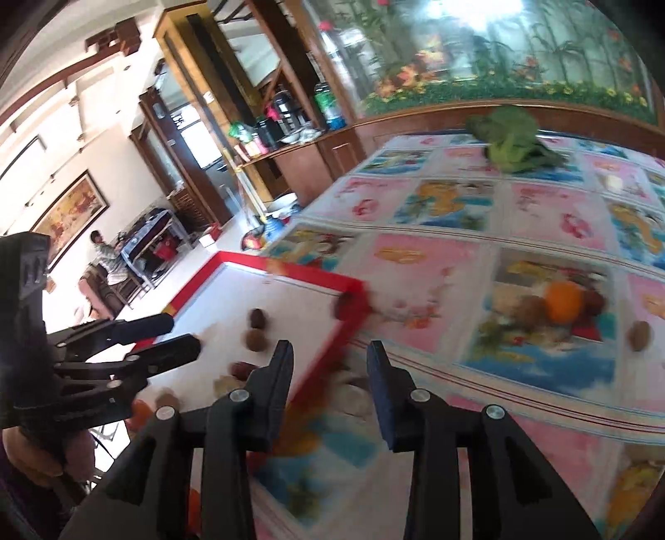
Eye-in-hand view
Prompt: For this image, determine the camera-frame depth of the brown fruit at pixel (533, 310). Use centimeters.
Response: 14.6

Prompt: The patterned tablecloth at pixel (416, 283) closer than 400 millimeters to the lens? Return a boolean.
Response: True

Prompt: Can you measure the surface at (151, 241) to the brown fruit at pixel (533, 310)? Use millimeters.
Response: 3787

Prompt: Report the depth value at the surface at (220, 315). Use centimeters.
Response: 29.0

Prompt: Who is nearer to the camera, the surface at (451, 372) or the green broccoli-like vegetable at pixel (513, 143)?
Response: surface at (451, 372)

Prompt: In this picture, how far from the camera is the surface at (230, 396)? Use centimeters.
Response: 7.5

